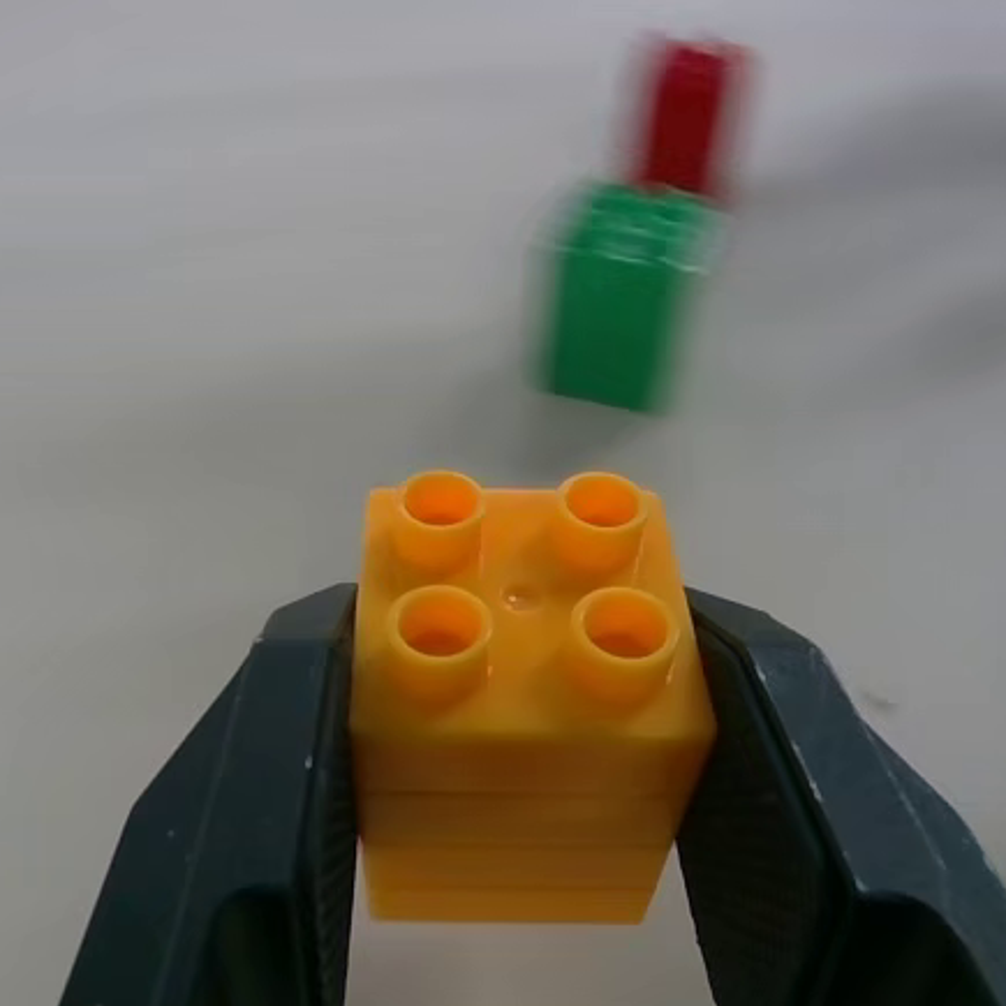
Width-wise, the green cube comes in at 3.0 centimeters.
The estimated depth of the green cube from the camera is 19.9 centimeters.
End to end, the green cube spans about 5.0 centimeters.
